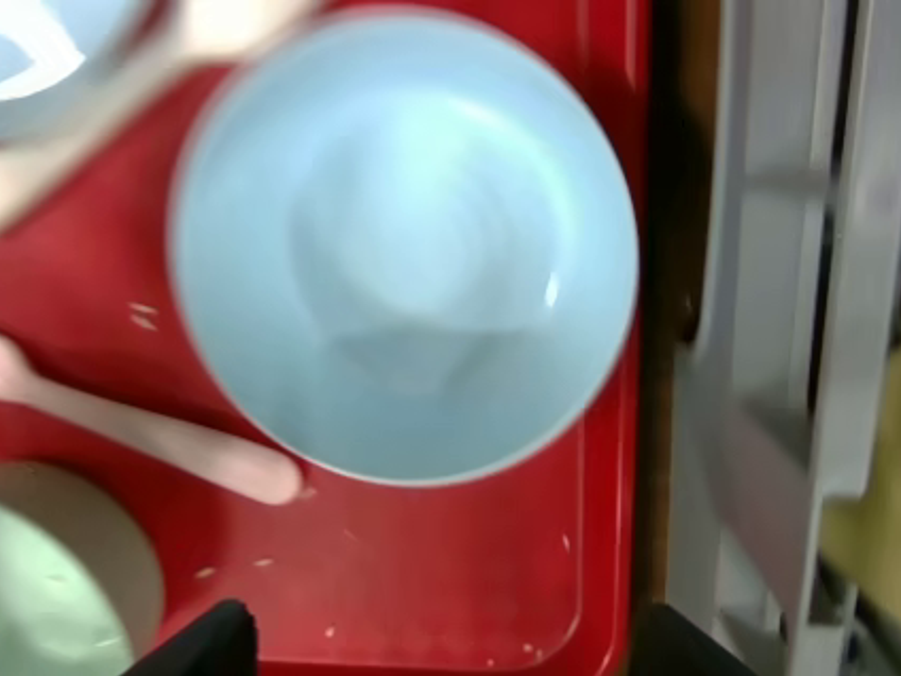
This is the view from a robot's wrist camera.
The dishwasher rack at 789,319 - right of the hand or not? yep
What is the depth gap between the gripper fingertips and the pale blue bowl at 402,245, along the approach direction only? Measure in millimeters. around 143 mm
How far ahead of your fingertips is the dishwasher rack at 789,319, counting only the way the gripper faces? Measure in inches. around 2.9 in
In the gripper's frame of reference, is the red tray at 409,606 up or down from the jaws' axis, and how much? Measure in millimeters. down by 117 mm
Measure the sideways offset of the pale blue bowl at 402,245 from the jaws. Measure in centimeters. left by 1.3 cm
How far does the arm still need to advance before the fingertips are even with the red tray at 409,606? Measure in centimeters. around 13.2 cm
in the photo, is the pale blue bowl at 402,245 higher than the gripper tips yep
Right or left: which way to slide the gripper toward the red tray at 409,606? left
